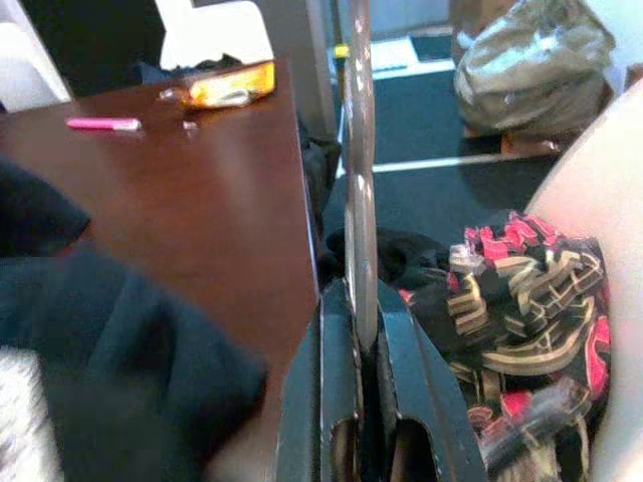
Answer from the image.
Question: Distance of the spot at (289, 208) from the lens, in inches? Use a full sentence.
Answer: The estimated depth of the spot at (289, 208) from the camera is 12.2 inches.

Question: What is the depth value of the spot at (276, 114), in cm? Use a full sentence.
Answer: Looking through the camera, the spot at (276, 114) is about 47.5 centimetres away.

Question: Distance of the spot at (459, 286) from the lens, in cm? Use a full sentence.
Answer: The spot at (459, 286) appears at a camera distance of 35.0 centimetres.

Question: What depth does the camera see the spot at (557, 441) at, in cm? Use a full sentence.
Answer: The spot at (557, 441) lies at roughly 29.9 centimetres from the camera.

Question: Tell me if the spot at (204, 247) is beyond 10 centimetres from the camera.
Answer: yes

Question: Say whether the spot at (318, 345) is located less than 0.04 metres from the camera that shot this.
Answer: no

